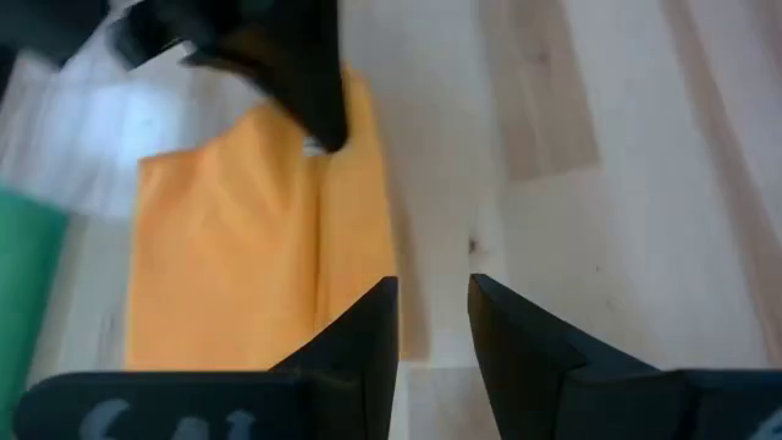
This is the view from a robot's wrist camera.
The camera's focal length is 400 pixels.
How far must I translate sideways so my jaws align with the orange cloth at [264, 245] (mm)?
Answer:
Left by 76 millimetres.
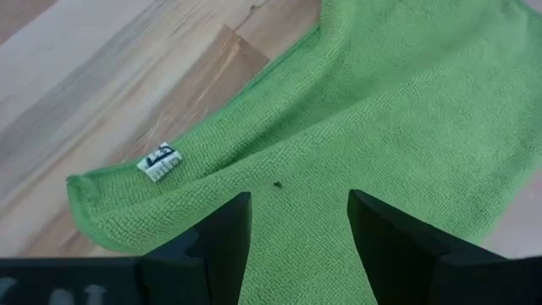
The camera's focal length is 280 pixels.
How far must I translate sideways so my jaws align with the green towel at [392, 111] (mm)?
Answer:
Right by 69 millimetres.
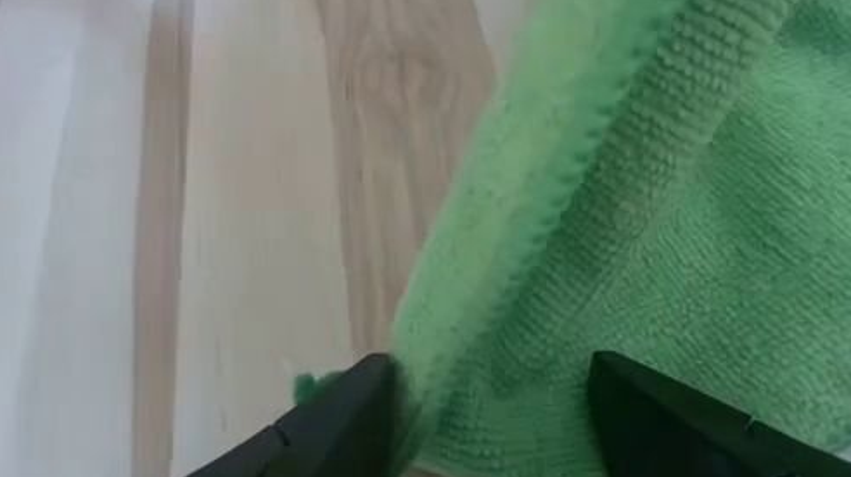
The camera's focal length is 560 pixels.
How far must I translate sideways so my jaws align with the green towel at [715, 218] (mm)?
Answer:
Right by 49 millimetres.
